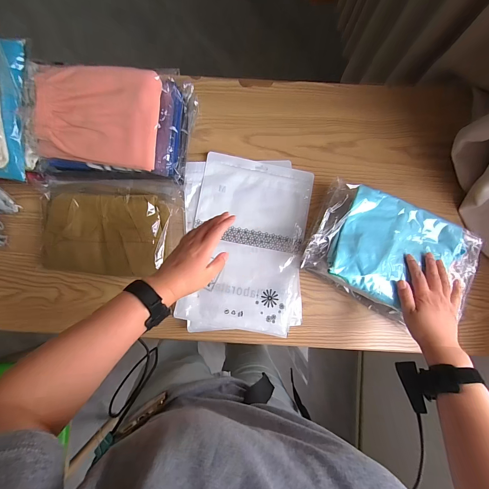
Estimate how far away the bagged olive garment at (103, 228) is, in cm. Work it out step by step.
Opposite edges: (41, 230), (185, 231)
Actual size ≈ 29.7 cm
Size in the image = √((185 − 41)² + (231 − 230)²) = 144 px
Focal length ≈ 270 px
Distance from the camera = focal length × actual size / size in the image = 270 × 29.7 / 144 = 55.7 cm
